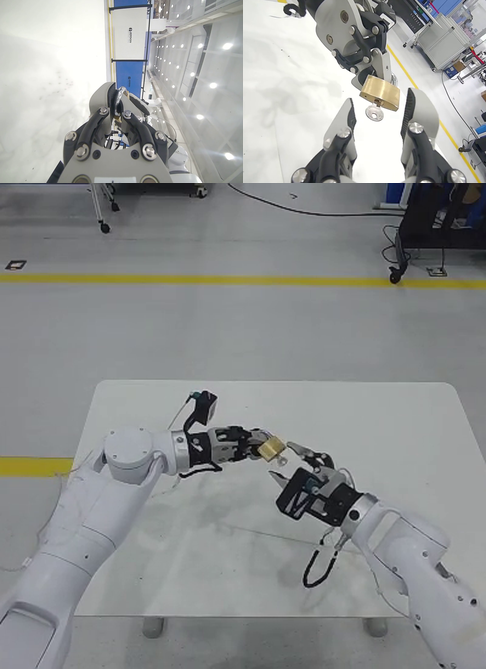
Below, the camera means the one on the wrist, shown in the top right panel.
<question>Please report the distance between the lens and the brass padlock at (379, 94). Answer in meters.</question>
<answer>About 0.147 m.</answer>
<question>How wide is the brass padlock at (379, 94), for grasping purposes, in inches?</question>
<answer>Best guess: 1.2 in.</answer>
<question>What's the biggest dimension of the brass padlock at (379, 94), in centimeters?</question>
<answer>Estimated 4.6 cm.</answer>
